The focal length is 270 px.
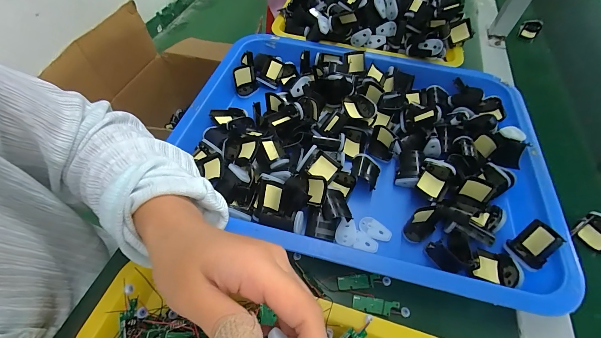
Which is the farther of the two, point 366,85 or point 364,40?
point 364,40

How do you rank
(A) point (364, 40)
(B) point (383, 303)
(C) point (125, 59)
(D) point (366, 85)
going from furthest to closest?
(C) point (125, 59) > (A) point (364, 40) > (D) point (366, 85) > (B) point (383, 303)

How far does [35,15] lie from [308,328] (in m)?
1.718

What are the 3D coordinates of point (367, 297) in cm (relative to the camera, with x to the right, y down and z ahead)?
(6.5, 12.3, 26.1)

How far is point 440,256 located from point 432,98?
241 millimetres

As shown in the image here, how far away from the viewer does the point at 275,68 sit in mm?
431

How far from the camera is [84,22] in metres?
1.357

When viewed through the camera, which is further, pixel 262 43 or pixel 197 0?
pixel 197 0

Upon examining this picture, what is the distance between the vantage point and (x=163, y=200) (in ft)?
0.626

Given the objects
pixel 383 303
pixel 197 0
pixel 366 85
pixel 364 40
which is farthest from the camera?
pixel 197 0

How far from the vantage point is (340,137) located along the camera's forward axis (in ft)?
1.097

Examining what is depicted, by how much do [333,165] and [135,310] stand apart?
0.748 feet

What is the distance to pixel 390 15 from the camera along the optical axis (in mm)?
447

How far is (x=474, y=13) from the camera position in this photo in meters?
0.613

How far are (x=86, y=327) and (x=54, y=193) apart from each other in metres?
0.120

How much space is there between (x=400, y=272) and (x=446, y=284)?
0.040m

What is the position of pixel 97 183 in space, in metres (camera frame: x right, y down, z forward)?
(-0.170, 0.012, 0.227)

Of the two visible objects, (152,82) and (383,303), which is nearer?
(383,303)

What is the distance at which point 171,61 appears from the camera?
107.0 centimetres

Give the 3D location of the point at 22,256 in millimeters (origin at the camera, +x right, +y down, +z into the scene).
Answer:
(-209, 66, 204)

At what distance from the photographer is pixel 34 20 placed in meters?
1.174

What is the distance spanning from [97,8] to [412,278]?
1.934 metres

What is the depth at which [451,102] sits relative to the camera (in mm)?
395
